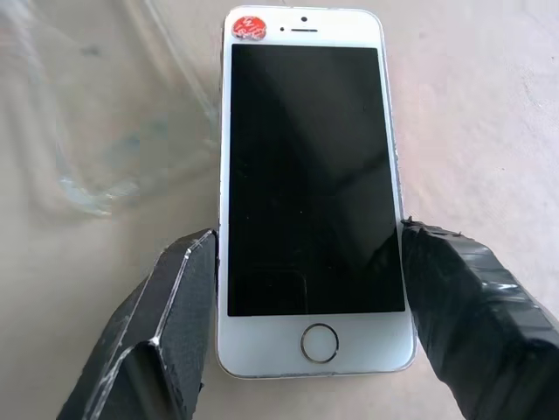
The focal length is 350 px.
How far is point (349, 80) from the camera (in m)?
0.12
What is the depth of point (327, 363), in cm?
9.2
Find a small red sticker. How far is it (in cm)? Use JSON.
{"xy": [249, 28], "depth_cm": 11.8}
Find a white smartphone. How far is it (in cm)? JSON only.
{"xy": [313, 302], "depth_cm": 9.6}
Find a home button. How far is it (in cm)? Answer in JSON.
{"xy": [319, 339], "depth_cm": 9.4}
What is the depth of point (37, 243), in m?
0.12
